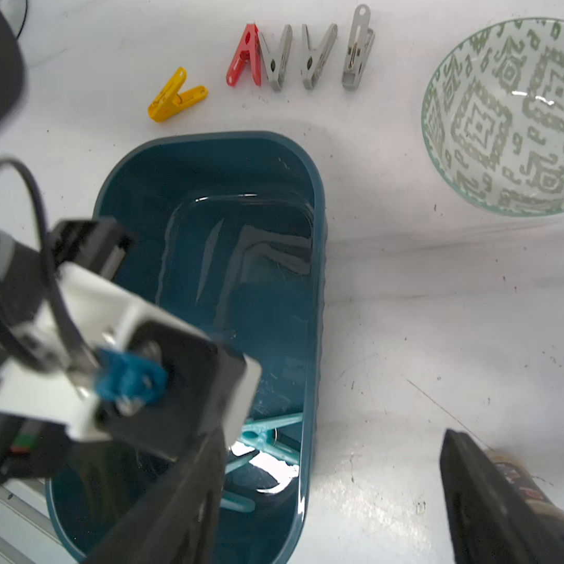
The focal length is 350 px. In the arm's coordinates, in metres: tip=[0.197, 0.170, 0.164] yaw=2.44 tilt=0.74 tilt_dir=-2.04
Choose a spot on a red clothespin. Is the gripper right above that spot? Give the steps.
Red clothespin: at (247, 54)
Where the gripper would land: (381, 391)
Error right in the image: about -0.114 m
Error up in the image: about 0.266 m
Image right, in the arm's axes = (cos(yaw), sin(yaw)) = (cos(2.44), sin(2.44)) = (-0.764, 0.645)
Image up, in the arm's axes = (-sin(yaw), cos(yaw)) = (-0.645, -0.764)
Move = error right * image right + error up * image up = -0.114 * (-0.764, 0.645) + 0.266 * (-0.645, -0.764) = (-0.084, -0.277) m
Goal = tip + move = (0.197, 0.170) + (-0.084, -0.277) = (0.113, -0.107) m
Length of the move = sqrt((-0.084)^2 + (-0.277)^2) = 0.289 m
Lined up (within 0.02 m)? 0.289 >= 0.02, so no
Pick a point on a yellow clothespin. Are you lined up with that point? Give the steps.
Yellow clothespin: at (171, 102)
Where the gripper would land: (381, 391)
Error right in the image: about -0.184 m
Error up in the image: about 0.227 m
Image right, in the arm's axes = (cos(yaw), sin(yaw)) = (cos(2.44), sin(2.44)) = (-0.764, 0.645)
Image up, in the arm's axes = (-sin(yaw), cos(yaw)) = (-0.645, -0.764)
Move = error right * image right + error up * image up = -0.184 * (-0.764, 0.645) + 0.227 * (-0.645, -0.764) = (-0.006, -0.292) m
Goal = tip + move = (0.197, 0.170) + (-0.006, -0.292) = (0.191, -0.122) m
Length of the move = sqrt((-0.006)^2 + (-0.292)^2) = 0.292 m
Lined up (within 0.02 m)? 0.292 >= 0.02, so no
